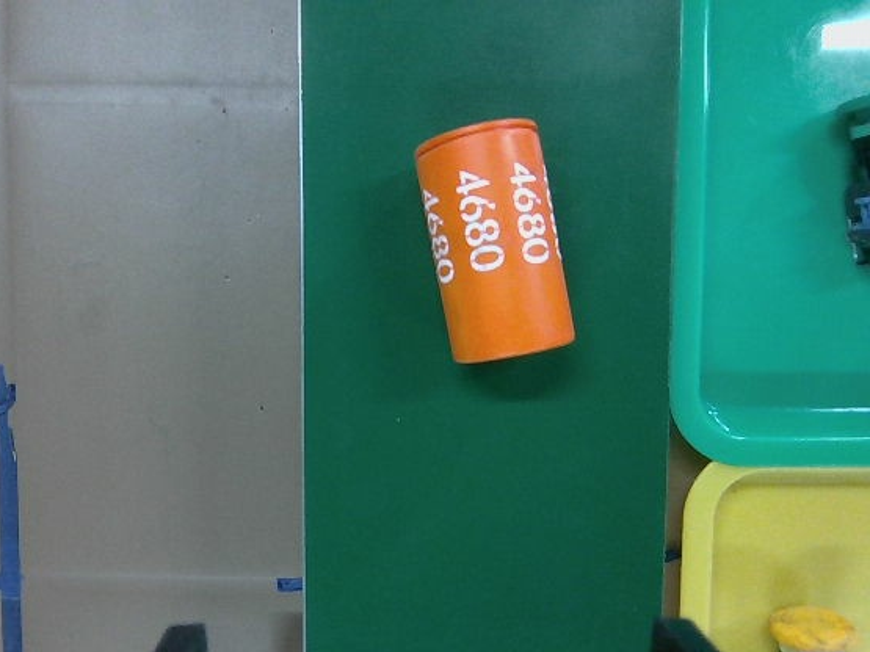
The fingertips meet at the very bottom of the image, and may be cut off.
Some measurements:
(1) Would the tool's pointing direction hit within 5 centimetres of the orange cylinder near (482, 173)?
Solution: No.
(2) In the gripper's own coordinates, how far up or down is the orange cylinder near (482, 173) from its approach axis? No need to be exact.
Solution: 12 centimetres up.
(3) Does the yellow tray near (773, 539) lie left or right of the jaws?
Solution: Right.
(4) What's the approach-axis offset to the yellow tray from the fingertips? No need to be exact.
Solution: 20 centimetres.
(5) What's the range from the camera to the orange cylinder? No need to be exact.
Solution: 25 centimetres.
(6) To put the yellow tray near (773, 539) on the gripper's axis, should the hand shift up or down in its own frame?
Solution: Down.
